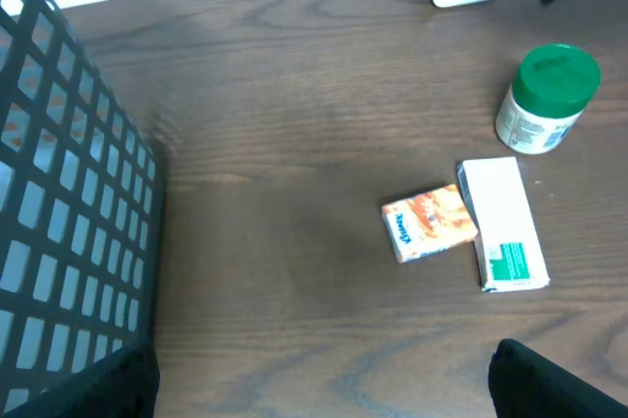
What's the approach distance from the fingertips to the grey basket at column 47, row 166 in cm? A rough figure will do. Number only.
16

is the green-lidded jar at column 557, row 80 on the gripper's right side
True or false?
True.

How much more forward travel do the fingers need to be level with the green-lidded jar at column 557, row 80 in cm? A rough figure will do. Number only.
29

How far do the fingertips need to slide left or right to match up with the grey basket at column 47, row 166 in cm? A rough figure will do. Number only. Use signs: + is right.
-17

